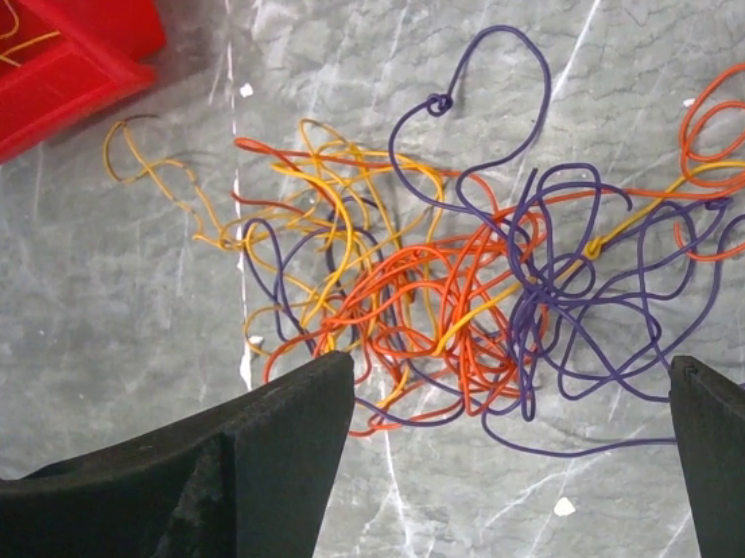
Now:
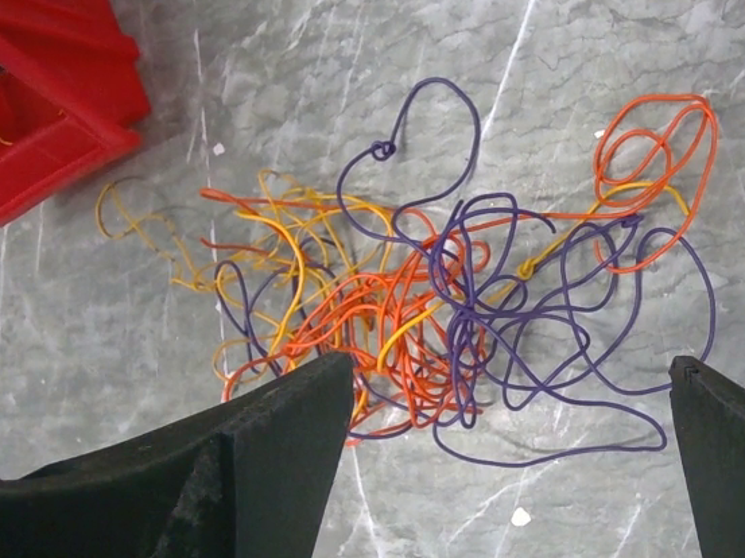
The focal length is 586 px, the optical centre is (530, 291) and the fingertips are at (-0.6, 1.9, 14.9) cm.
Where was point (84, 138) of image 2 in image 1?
[92, 71]
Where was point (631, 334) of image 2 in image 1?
[703, 325]
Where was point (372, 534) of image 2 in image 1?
[401, 514]
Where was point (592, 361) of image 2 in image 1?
[661, 351]
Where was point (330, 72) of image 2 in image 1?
[380, 10]
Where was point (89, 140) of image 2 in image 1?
[98, 74]
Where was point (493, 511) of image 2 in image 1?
[535, 499]
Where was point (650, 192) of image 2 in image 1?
out of view
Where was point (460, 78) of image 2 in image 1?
[531, 28]
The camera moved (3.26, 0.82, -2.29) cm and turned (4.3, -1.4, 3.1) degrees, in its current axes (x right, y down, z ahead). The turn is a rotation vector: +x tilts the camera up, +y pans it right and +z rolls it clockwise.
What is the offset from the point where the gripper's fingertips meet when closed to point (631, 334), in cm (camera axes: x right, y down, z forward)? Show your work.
In image 1: (703, 325)
Lens distortion: small
Without the rotation = (703, 325) rotated by (-4.3, 1.4, -3.1) degrees = (723, 360)
Parallax in x = 723 - 631 = 92 px
Pixels from centre = 723 - 530 = 193 px
Depth = (focal length · move right - pixels from centre · move ahead) / parallax = (586 · 3.26 - 193 · (-2.29)) / 92 = (1910.36 - (-441.97)) / 92 = 2352.33 / 92 = 25.6 cm
Right of the camera = (x - centre x) · depth / focal length = (631 - 530) · 25.6 / 586 = 4.4 cm
Down from the camera = (y - centre y) · depth / focal length = (334 - 291) · 25.6 / 586 = 1.9 cm
From the fingertips = (right, down, depth) - fingertips = (4.4, 1.9, 25.6) - (-0.6, 1.9, 14.9) = (5.0, 0.0, 10.7) cm
Would closing now pinch that exact spot? no
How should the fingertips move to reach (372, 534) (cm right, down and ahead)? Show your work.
In image 1: (401, 514)
Lens distortion: small
Without the rotation = (401, 514) rotated by (-4.3, 1.4, -3.1) degrees = (426, 571)
Parallax in x = 426 - 372 = 54 px
Pixels from centre = 426 - 530 = -104 px
Depth = (focal length · move right - pixels from centre · move ahead) / parallax = (586 · 3.26 - (-104) · (-2.29)) / 54 = (1910.36 - 238.16) / 54 = 1672.2 / 54 = 31.0 cm
Right of the camera = (x - centre x) · depth / focal length = (372 - 530) · 31.0 / 586 = -8.4 cm
Down from the camera = (y - centre y) · depth / focal length = (534 - 291) · 31.0 / 586 = 12.9 cm
From the fingertips = (right, down, depth) - fingertips = (-8.4, 12.9, 31.0) - (-0.6, 1.9, 14.9) = (-7.8, 11.0, 16.1) cm
Would closing now pinch that exact spot? no
